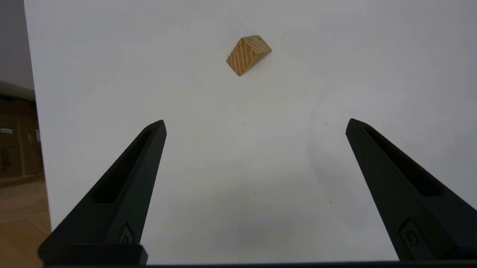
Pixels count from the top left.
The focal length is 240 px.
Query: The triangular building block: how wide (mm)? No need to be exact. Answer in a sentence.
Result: I'd put it at 29 mm.
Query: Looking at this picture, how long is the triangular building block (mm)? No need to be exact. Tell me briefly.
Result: Probably 47 mm.
